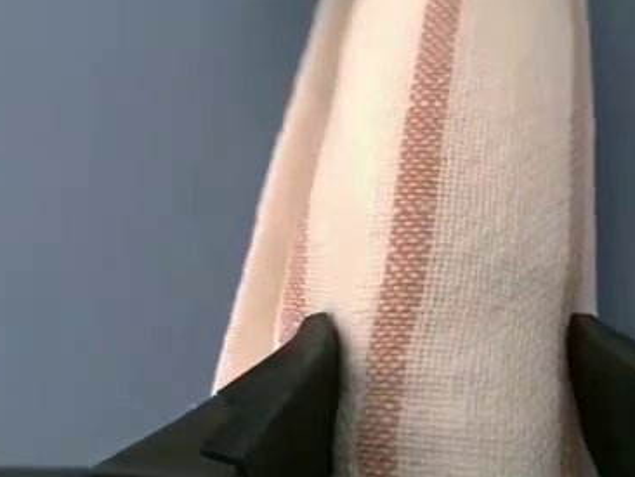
If I'm looking through this camera, how far away is the towel at <445, 198>?
A. 0.259 metres
B. 0.103 metres
C. 0.064 metres
D. 0.163 metres
Answer: B
Move the end effector until it points at the towel at <445, 198> — how far in each direction, sideways and vertical?
A. 0.002 metres left, then 0.030 metres down
B. 0.002 metres left, then 0.030 metres up
Answer: B
